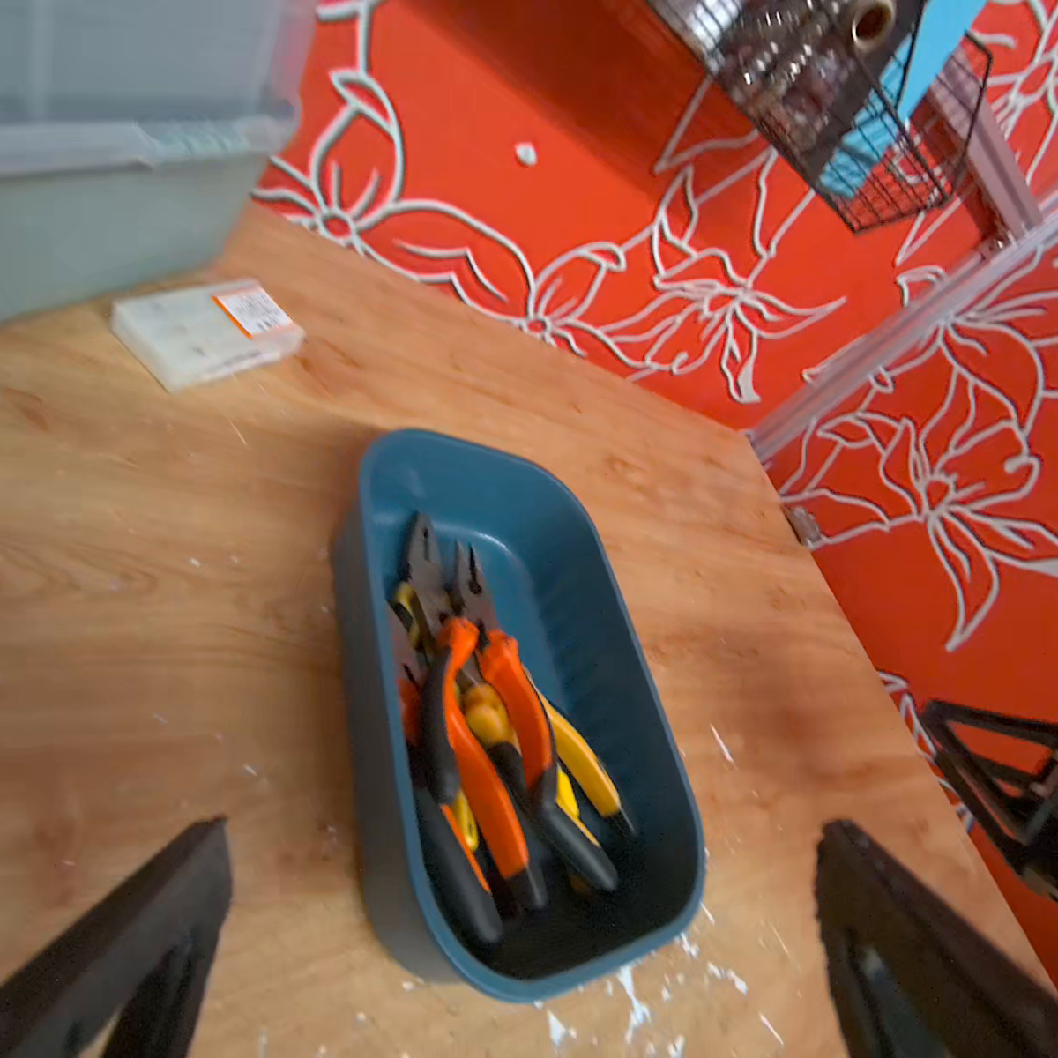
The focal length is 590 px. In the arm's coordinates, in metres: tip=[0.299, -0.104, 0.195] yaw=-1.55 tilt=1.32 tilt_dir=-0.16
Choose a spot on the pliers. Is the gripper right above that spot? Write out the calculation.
Pliers: pixel (483, 734)
Going straight down, the gripper lands at: (200, 1009)
Gap right in the image ~ 0.088 m
Gap up in the image ~ 0.102 m
Image right, in the arm's axes = (cos(yaw), sin(yaw)) = (cos(-1.55), sin(-1.55)) = (0.021, -1.000)
Image up, in the arm's axes = (-sin(yaw), cos(yaw)) = (1.000, 0.021)
Move = gap right * image right + gap up * image up = 0.088 * (0.021, -1.000) + 0.102 * (1.000, 0.021) = (0.104, -0.086) m
New position = tip + move = (0.299, -0.104) + (0.104, -0.086) = (0.403, -0.190) m
Distance to move = sqrt(0.104**2 + (-0.086)**2) = 0.135 m
Lined up (within 0.02 m)? 0.135 >= 0.02, so no
